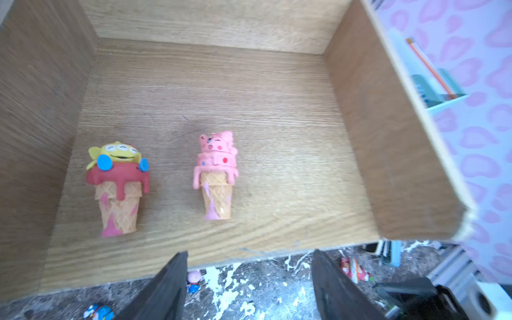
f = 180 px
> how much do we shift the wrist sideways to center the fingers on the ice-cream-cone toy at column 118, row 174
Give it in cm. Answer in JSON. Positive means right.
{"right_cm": -9.7}
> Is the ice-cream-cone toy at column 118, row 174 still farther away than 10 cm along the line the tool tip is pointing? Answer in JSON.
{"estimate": false}
